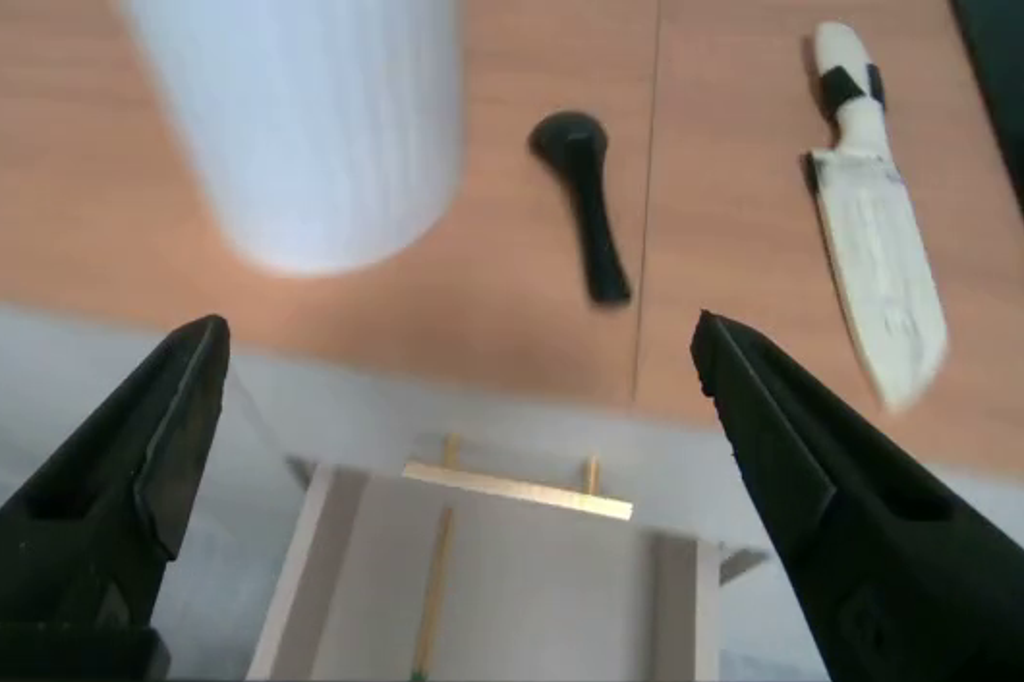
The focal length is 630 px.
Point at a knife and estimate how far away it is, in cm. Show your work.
Location: (874, 242)
Opposite edges: (823, 227), (911, 204)
Size in the image = √((911 − 823)² + (227 − 204)²) = 91 px
True size ≈ 5.2 cm
Distance = focal length × true size / size in the image = 630 × 5.2 / 91 = 36.0 cm
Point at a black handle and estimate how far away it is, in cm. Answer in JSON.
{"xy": [572, 138], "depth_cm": 36.9}
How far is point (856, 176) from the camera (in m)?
0.362
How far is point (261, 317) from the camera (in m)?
0.350
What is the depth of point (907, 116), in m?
0.412
